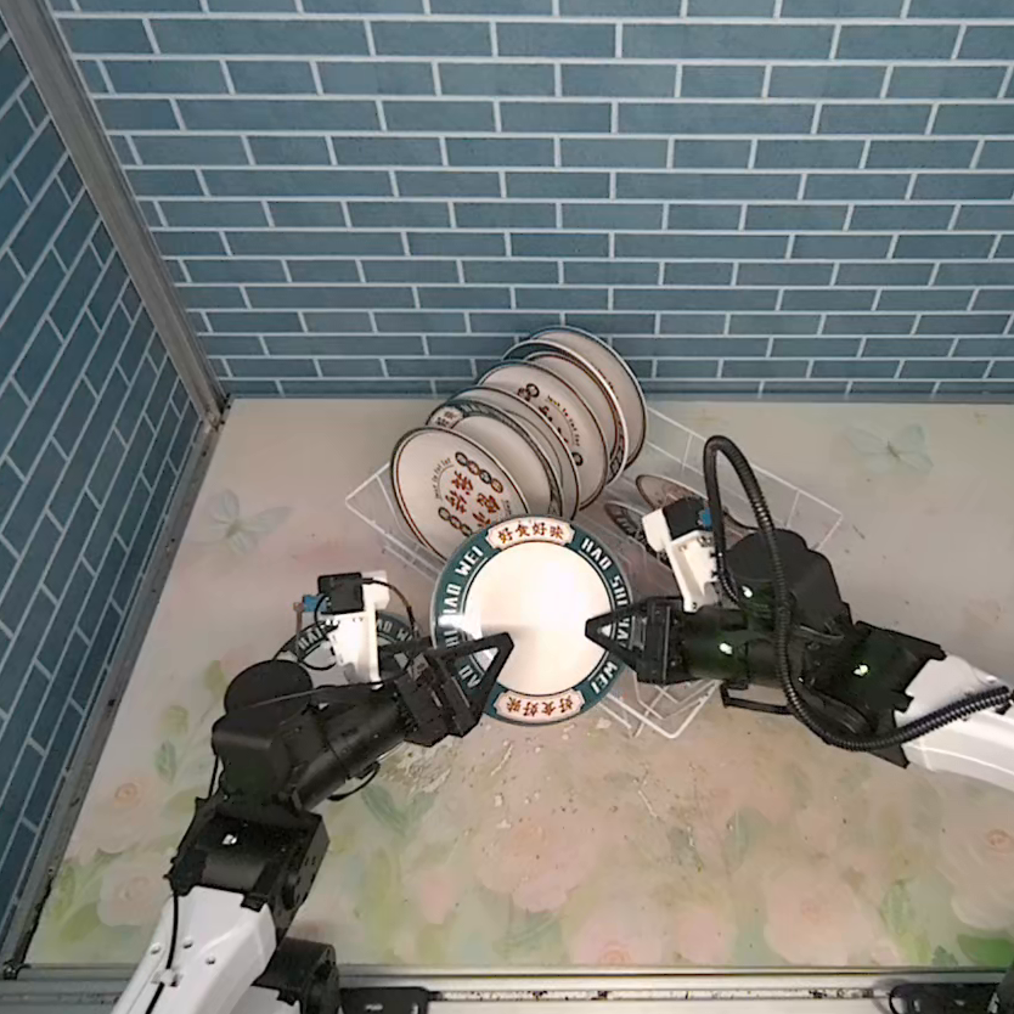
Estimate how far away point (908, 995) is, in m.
0.771
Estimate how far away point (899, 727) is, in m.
0.572
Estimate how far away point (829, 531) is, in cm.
95.1
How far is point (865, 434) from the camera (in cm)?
121.3
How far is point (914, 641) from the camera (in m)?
0.618
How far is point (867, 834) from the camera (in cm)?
86.7
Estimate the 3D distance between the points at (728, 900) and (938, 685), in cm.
36.8
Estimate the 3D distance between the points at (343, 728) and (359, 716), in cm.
1.4
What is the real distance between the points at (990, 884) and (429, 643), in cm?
56.9
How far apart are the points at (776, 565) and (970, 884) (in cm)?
47.9
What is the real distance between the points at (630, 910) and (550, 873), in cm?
8.1
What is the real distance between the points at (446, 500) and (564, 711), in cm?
34.1
